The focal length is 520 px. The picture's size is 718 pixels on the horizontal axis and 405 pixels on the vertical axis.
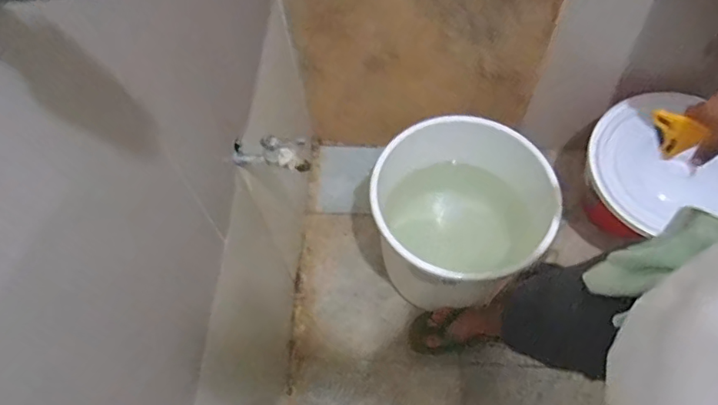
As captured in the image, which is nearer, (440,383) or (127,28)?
(127,28)

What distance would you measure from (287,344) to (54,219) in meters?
0.953

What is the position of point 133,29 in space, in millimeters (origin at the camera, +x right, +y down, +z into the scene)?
(-444, -339, 1026)

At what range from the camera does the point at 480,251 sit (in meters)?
1.370

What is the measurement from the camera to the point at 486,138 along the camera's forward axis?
117.7 centimetres

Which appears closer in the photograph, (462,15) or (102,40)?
(102,40)

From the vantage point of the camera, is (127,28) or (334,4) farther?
(334,4)

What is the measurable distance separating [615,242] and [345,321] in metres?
0.768

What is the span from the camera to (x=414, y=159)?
1.330 meters

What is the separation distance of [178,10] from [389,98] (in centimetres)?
56.1

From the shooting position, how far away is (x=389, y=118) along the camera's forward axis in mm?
1441

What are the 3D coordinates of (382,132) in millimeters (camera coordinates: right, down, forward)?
(67, -198, 1487)

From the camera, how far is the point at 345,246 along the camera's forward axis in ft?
4.575

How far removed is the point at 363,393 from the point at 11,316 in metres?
0.947

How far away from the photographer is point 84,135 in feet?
1.404

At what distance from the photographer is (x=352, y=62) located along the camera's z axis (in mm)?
1283

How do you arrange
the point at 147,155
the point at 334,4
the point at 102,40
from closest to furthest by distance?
the point at 147,155
the point at 102,40
the point at 334,4

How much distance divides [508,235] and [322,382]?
0.594 m

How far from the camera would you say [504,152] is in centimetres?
118.1

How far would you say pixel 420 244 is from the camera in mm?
1385

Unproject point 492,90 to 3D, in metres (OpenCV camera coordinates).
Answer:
(0.330, -0.277, 1.290)

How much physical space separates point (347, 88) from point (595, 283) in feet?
2.978

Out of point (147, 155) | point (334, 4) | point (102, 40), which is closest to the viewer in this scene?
point (147, 155)
